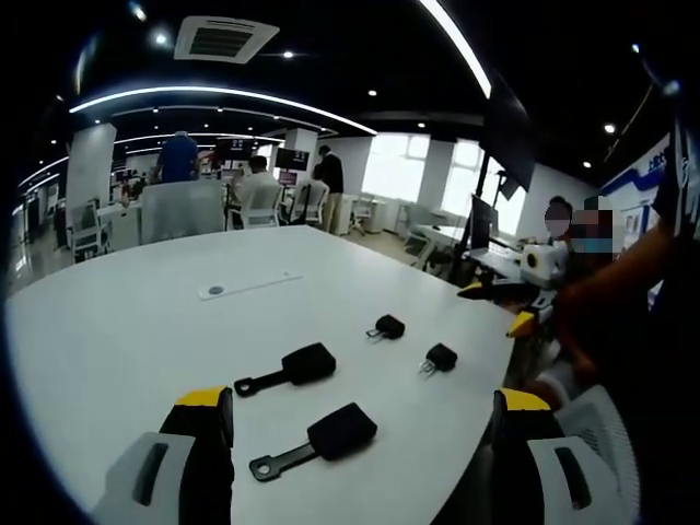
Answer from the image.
For pixel <178, 328> versus pixel <380, 236>, closer to the camera is pixel <178, 328>.
The actual distance between pixel <490, 378> and pixel <445, 189> is close to 4.87 m.
The distance between the camera and pixel <248, 447> comes out to 0.19 m.
